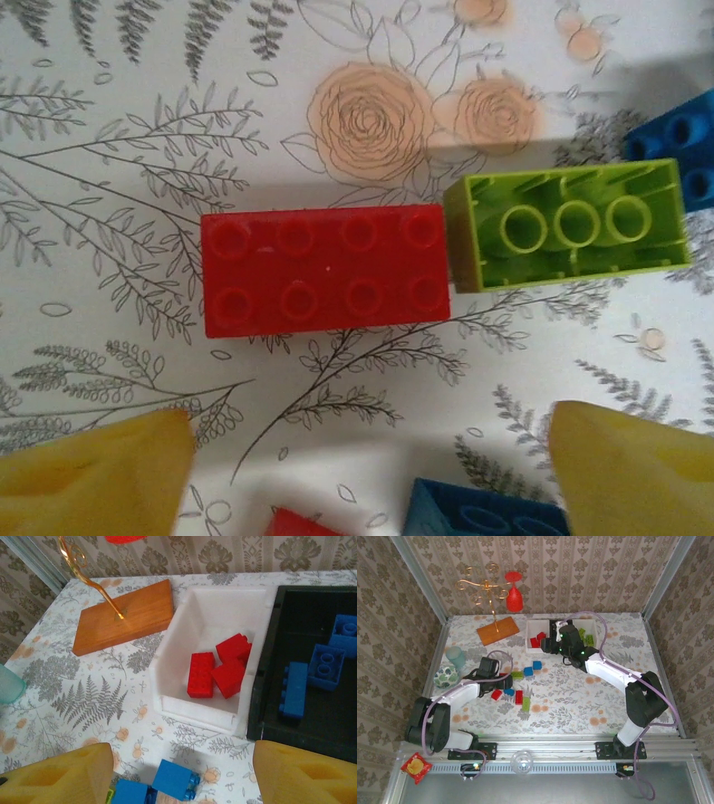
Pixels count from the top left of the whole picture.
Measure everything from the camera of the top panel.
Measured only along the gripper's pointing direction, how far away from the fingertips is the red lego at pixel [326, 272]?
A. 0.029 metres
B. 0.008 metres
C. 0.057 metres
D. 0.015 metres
A
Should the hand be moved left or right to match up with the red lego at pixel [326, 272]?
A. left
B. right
A
